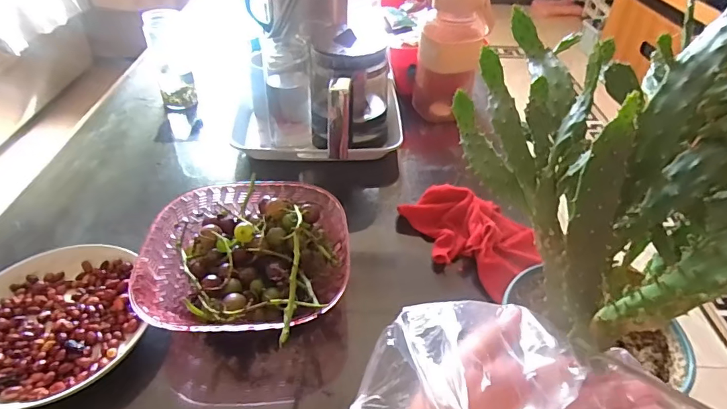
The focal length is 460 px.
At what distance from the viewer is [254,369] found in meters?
0.522

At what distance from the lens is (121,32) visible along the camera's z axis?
190.4cm

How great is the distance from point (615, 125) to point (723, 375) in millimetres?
1013

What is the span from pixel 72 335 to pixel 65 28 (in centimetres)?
167.9

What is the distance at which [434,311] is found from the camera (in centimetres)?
28.8

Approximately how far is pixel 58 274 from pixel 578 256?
22.05 inches

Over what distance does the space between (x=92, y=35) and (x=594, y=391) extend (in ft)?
7.073

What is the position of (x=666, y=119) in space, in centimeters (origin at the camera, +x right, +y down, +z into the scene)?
(15.4, -4.4, 23.6)

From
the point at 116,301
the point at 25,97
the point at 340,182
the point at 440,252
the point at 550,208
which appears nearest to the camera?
the point at 550,208

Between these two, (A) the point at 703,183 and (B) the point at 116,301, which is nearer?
(A) the point at 703,183

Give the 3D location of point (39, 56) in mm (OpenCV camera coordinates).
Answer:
(-1152, -528, 1589)

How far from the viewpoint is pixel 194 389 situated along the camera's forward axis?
511mm

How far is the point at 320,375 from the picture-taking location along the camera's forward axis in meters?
0.529

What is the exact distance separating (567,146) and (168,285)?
0.426m

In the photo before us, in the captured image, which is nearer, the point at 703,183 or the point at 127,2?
the point at 703,183

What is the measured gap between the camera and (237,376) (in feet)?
1.698

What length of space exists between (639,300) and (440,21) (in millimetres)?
634

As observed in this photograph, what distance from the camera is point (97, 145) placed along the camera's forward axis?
81.1 cm

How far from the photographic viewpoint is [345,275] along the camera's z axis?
1.573ft

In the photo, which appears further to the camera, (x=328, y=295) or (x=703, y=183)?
(x=328, y=295)

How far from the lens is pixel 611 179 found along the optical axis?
0.243 metres

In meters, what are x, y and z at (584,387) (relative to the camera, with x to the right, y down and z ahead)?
(0.137, 0.114, 0.288)

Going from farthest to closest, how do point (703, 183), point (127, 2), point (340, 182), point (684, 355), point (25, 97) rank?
point (127, 2)
point (25, 97)
point (340, 182)
point (684, 355)
point (703, 183)
